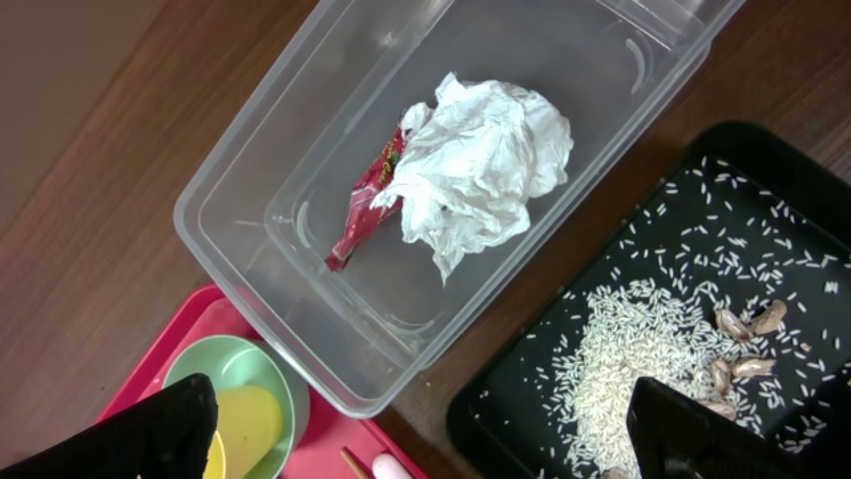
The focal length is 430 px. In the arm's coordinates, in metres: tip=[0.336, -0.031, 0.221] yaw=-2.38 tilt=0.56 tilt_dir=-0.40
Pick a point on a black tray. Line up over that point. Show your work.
Black tray: pixel (500, 426)
Spot straight below the gripper: (499, 310)
Error right in the image ≈ 0.001 m
Error up in the image ≈ -0.083 m
Image right, in the arm's axes = (cos(yaw), sin(yaw)) = (cos(-2.38), sin(-2.38)) = (-0.724, -0.690)
Image up, in the arm's axes = (-sin(yaw), cos(yaw)) = (0.690, -0.724)
Move = error right × image right + error up × image up = 0.001 × (-0.724, -0.690) + (-0.083) × (0.690, -0.724) = (-0.058, 0.059) m
New position = tip + move = (0.336, -0.031) + (-0.058, 0.059) = (0.278, 0.028) m
Length of the move = √((-0.058)² + 0.059²) = 0.083 m
Lined up before moving (within 0.02 m)? 0.083 ≥ 0.02, so no
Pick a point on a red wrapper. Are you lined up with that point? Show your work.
Red wrapper: pixel (364, 220)
Spot straight below the gripper: (499, 310)
Error right in the image ≈ -0.099 m
Error up in the image ≈ 0.068 m
Image right, in the arm's axes = (cos(yaw), sin(yaw)) = (cos(-2.38), sin(-2.38)) = (-0.724, -0.690)
Image up, in the arm's axes = (-sin(yaw), cos(yaw)) = (0.690, -0.724)
Move = error right × image right + error up × image up = -0.099 × (-0.724, -0.690) + 0.068 × (0.690, -0.724) = (0.119, 0.019) m
New position = tip + move = (0.336, -0.031) + (0.119, 0.019) = (0.455, -0.012) m
Length of the move = √(0.119² + 0.019²) = 0.121 m
Lined up (within 0.02 m)? 0.121 ≥ 0.02, so no
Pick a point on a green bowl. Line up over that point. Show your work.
Green bowl: pixel (222, 357)
Spot straight below the gripper: (499, 310)
Error right in the image ≈ -0.215 m
Error up in the image ≈ -0.040 m
Image right, in the arm's axes = (cos(yaw), sin(yaw)) = (cos(-2.38), sin(-2.38)) = (-0.724, -0.690)
Image up, in the arm's axes = (-sin(yaw), cos(yaw)) = (0.690, -0.724)
Move = error right × image right + error up × image up = -0.215 × (-0.724, -0.690) + (-0.040) × (0.690, -0.724) = (0.128, 0.177) m
New position = tip + move = (0.336, -0.031) + (0.128, 0.177) = (0.464, 0.146) m
Length of the move = √(0.128² + 0.177²) = 0.218 m
Lined up before moving (within 0.02 m)? 0.218 ≥ 0.02, so no
